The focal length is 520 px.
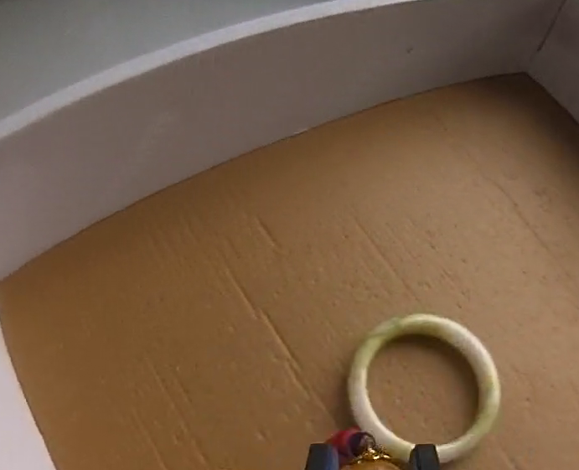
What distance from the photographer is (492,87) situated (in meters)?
0.395

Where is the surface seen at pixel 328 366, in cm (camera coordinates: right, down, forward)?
(2.0, 6.7, 25.8)

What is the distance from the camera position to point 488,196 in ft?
1.077

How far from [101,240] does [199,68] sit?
0.380 ft

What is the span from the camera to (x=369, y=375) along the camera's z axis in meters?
0.254

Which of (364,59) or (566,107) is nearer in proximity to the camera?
(364,59)

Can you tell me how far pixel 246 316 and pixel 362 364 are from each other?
0.067 m

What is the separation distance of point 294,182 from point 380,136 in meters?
0.074

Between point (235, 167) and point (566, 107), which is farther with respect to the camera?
point (566, 107)

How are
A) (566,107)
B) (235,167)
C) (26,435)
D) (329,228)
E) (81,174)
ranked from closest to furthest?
(26,435), (81,174), (329,228), (235,167), (566,107)

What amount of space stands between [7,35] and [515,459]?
557 mm

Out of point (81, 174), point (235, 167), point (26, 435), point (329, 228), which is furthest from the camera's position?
point (235, 167)

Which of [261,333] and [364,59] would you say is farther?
[364,59]

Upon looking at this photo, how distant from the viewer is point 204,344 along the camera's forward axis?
0.263m

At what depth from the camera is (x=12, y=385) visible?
23.6 centimetres

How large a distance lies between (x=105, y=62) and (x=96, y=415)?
0.294 metres

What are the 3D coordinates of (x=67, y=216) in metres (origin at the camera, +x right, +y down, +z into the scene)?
(-0.130, -0.015, 0.284)

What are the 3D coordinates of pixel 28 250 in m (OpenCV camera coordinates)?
(-0.157, 0.003, 0.282)

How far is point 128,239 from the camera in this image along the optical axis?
0.977 feet

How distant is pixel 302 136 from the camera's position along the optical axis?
34.6 centimetres

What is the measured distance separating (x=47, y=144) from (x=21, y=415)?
0.435 ft

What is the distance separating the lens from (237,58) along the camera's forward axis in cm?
26.5

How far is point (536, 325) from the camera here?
27.5 cm
